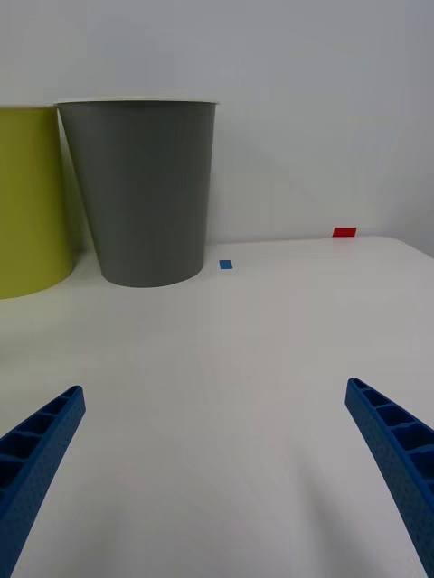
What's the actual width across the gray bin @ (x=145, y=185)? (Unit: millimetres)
Something like 164 mm.
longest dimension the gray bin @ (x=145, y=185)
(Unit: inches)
Probably 9.1 in.
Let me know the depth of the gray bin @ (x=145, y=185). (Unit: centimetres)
That's 42.2 cm.
